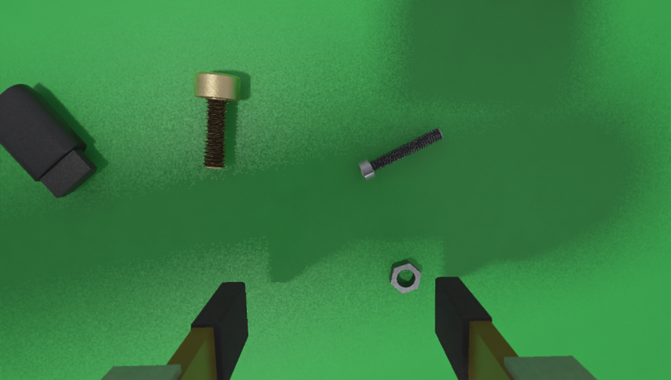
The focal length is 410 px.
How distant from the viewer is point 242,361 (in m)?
0.203

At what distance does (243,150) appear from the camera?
0.620ft

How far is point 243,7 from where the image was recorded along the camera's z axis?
18.1 centimetres

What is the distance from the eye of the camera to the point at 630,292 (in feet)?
0.656

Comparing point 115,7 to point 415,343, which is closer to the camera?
point 115,7

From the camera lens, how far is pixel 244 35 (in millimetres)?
182

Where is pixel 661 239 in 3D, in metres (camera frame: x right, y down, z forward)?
(0.155, 0.023, 0.197)

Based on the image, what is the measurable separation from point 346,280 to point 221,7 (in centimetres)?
13.6

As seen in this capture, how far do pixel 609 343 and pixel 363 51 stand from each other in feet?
0.605

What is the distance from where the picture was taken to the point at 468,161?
0.191 m

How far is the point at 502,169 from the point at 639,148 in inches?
2.50

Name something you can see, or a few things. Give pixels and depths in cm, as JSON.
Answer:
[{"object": "plug", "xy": [43, 141], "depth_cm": 17.4}, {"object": "nut", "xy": [407, 284], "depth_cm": 19.5}, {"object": "bolt", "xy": [398, 153], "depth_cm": 18.2}]

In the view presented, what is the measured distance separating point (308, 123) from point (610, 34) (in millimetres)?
139

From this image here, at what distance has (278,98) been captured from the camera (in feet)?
0.610

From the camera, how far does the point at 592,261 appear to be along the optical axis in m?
0.198

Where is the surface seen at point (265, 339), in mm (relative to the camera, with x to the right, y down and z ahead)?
(-34, 73, 202)
